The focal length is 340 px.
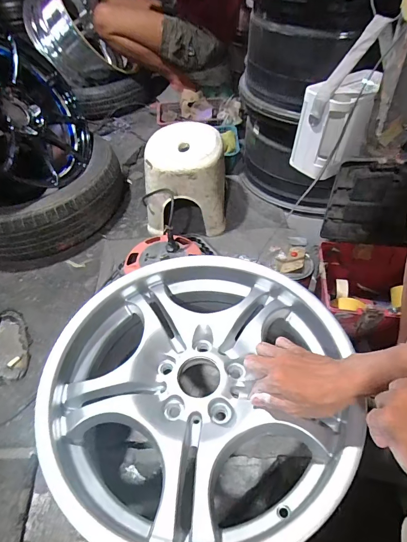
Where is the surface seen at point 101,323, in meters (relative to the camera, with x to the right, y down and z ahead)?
(-0.181, 0.093, 0.601)

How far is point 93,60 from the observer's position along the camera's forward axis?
4.363 ft

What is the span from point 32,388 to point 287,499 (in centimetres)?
56.0

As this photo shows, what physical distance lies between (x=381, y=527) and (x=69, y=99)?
123.4cm

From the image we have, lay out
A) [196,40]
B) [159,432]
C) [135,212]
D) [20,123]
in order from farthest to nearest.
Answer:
1. [196,40]
2. [135,212]
3. [20,123]
4. [159,432]

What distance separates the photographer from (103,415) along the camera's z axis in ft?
1.57

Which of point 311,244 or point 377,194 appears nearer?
point 377,194

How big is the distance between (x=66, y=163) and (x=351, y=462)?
989 mm

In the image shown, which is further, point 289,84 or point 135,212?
point 135,212

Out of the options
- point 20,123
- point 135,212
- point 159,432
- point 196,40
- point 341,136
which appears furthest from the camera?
point 196,40

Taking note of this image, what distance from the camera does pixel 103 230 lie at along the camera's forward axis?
1035mm

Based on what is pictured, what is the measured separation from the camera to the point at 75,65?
1.35 metres

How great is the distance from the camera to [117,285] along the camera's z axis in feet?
2.07

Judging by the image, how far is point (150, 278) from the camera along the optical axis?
65.3 cm

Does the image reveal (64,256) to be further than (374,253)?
Yes

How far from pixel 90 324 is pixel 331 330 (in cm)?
40.5

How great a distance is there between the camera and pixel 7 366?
30.34 inches

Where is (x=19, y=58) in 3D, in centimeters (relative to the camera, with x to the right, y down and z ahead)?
(-49.2, -56.9, 90.5)

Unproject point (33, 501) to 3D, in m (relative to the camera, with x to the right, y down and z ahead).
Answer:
(-0.297, 0.403, 0.590)

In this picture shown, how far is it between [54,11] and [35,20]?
0.10 meters

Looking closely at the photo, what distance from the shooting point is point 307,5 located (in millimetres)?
682

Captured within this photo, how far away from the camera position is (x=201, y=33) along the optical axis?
47.35 inches

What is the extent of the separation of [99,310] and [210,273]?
0.22 meters
